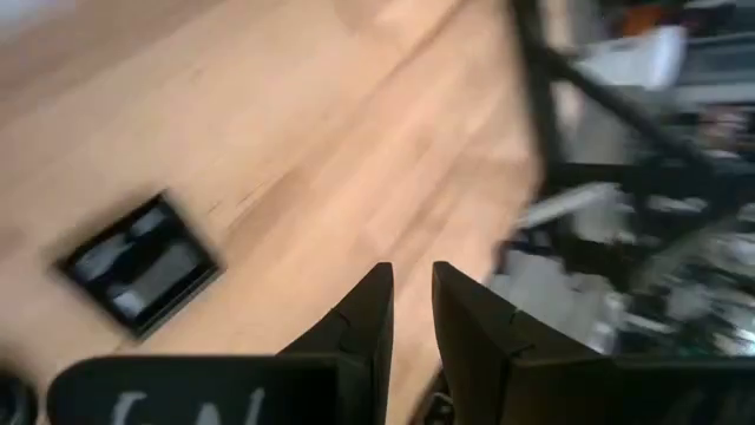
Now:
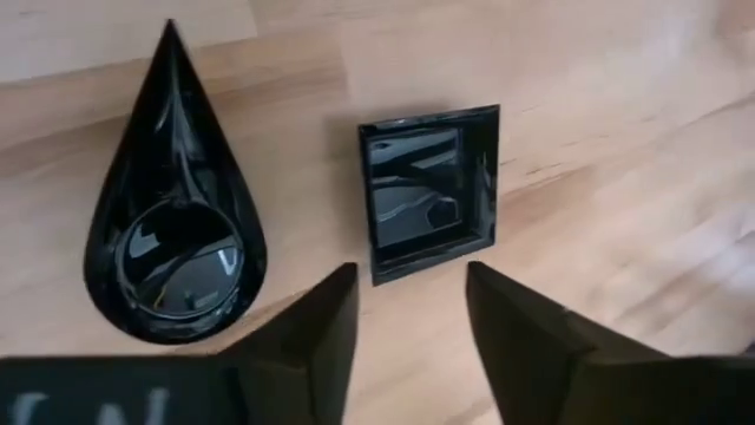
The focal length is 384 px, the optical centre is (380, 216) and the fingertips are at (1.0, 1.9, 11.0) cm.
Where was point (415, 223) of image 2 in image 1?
[155, 286]
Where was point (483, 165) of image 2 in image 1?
[186, 230]
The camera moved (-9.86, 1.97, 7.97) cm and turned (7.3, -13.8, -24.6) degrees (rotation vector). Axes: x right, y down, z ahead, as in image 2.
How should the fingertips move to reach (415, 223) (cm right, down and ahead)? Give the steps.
Match in image 1: (155, 286)
Lens distortion: small
Without the rotation = (155, 286) rotated by (-7.3, 13.8, 24.6) degrees = (244, 253)
Disparity in x = 244 - 415 = -171 px
Pixels from centre = 244 - 380 = -136 px
Depth = (focal length * move right - pixels from centre * move ahead) / disparity = (384 * (-9.86) - (-136) * 7.97) / (-171) = (-3786.24 - (-1083.92)) / (-171) = -2702.32 / (-171) = 15.8 cm
Right of the camera = (x - centre x) * depth / focal length = (415 - 380) * 15.8 / 384 = 1.4 cm
Down from the camera = (y - centre y) * depth / focal length = (223 - 216) * 15.8 / 384 = 0.3 cm
Offset = (right, down, depth) - fingertips = (1.4, 0.3, 15.8) - (1.0, 1.9, 11.0) = (0.4, -1.6, 4.8) cm
Would closing now pinch that exact spot? no
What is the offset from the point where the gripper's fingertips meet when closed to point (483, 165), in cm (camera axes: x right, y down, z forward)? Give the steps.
Match in image 1: (186, 230)
Lens distortion: small
Without the rotation = (186, 230) rotated by (-7.3, 13.8, 24.6) degrees = (290, 218)
Disparity in x = 290 - 483 = -193 px
Pixels from centre = 290 - 380 = -90 px
Depth = (focal length * move right - pixels from centre * move ahead) / disparity = (384 * (-9.86) - (-90) * 7.97) / (-193) = (-3786.24 - (-717.3)) / (-193) = -3068.94 / (-193) = 15.9 cm
Right of the camera = (x - centre x) * depth / focal length = (483 - 380) * 15.9 / 384 = 4.3 cm
Down from the camera = (y - centre y) * depth / focal length = (165 - 216) * 15.9 / 384 = -2.1 cm
Offset = (right, down, depth) - fingertips = (4.3, -2.1, 15.9) - (1.0, 1.9, 11.0) = (3.3, -4.0, 4.9) cm
Would closing now pinch that exact spot? no
